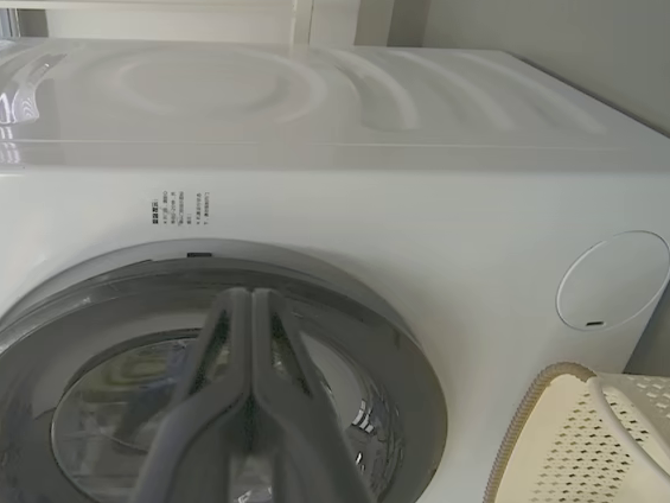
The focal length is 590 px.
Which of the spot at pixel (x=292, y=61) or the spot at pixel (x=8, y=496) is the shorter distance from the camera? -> The spot at pixel (x=8, y=496).
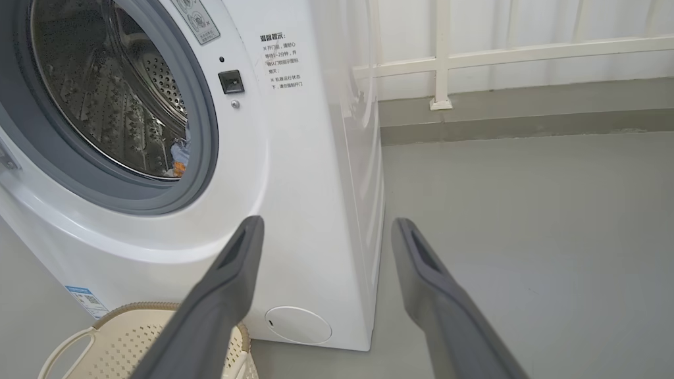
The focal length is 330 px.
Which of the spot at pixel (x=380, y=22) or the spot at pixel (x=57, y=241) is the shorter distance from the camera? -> The spot at pixel (x=57, y=241).
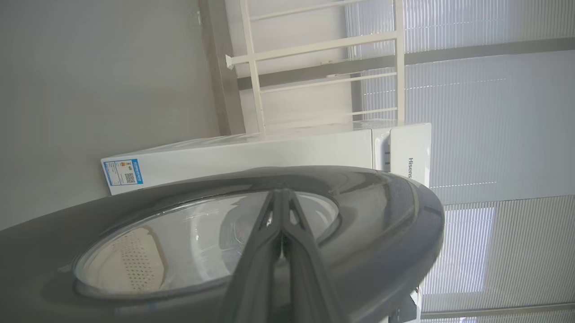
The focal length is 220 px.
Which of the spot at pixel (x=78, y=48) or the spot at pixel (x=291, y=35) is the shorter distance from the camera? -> The spot at pixel (x=78, y=48).
